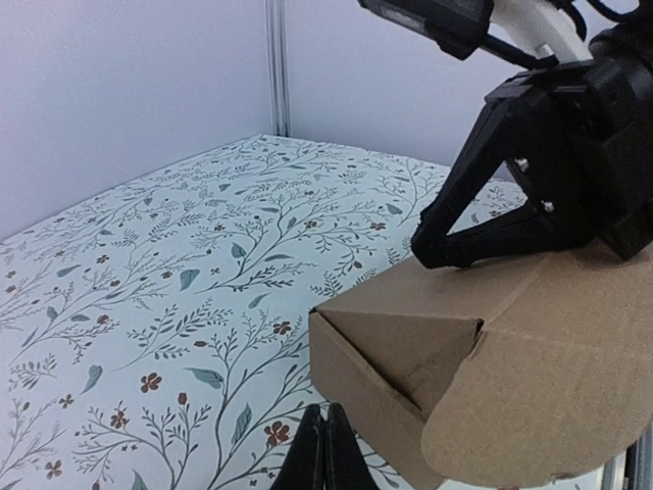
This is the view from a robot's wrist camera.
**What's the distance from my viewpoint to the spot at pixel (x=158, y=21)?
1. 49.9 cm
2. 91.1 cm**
1

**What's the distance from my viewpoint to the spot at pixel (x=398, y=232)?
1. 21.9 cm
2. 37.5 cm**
2

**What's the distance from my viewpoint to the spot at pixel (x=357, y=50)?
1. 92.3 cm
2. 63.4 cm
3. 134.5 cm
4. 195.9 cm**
2

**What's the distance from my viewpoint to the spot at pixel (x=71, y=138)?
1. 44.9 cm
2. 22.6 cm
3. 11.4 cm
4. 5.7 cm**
1

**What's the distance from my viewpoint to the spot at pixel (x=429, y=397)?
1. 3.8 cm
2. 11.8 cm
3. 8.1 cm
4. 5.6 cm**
2

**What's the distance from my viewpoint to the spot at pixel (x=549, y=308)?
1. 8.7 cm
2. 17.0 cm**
1

